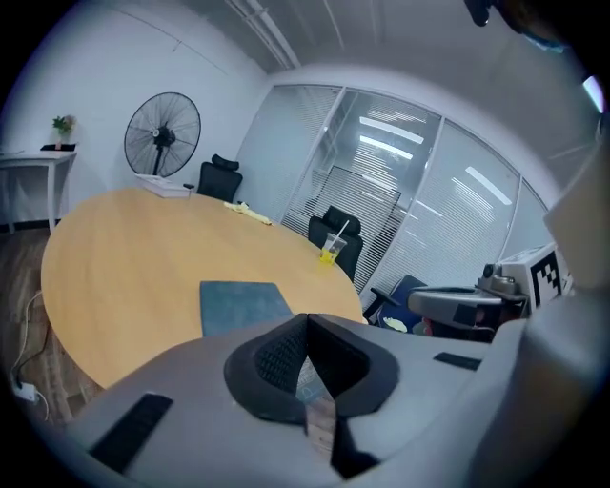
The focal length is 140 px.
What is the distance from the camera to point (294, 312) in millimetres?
264

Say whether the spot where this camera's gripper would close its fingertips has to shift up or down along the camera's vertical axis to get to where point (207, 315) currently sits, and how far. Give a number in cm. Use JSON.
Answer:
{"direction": "down", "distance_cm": 4.5}

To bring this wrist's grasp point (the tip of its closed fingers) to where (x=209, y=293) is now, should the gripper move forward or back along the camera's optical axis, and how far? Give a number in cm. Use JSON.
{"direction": "forward", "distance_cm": 8.4}

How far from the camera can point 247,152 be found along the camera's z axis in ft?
5.340

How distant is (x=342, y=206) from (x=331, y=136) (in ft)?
2.478

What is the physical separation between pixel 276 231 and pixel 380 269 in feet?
3.185

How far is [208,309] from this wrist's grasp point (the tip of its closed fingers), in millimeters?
161

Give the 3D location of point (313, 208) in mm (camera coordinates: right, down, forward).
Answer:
(72, -352, 1417)

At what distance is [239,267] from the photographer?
31.5cm

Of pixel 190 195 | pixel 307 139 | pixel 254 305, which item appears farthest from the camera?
pixel 307 139

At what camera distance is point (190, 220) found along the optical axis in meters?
0.390

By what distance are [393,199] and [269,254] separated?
119.8 cm

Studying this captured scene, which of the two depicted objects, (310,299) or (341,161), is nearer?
(310,299)

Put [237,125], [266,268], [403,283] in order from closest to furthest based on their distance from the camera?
[266,268]
[403,283]
[237,125]

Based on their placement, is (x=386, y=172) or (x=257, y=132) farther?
(x=257, y=132)

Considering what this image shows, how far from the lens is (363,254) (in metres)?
1.268

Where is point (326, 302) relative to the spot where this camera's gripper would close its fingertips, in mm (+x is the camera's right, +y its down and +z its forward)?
(43, 95, 232)

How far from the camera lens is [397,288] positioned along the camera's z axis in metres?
1.022

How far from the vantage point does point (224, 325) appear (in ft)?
0.526

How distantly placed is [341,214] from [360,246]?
317mm

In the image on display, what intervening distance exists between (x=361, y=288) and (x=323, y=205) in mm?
885

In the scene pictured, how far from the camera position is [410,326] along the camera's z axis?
38.29 inches

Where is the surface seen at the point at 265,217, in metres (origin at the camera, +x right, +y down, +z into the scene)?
(-0.242, -0.152, 0.833)

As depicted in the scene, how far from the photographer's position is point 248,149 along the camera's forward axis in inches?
63.68

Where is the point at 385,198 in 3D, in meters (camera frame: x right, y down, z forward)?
(0.710, -0.398, 1.157)

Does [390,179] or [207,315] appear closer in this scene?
[207,315]

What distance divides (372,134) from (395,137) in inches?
8.72
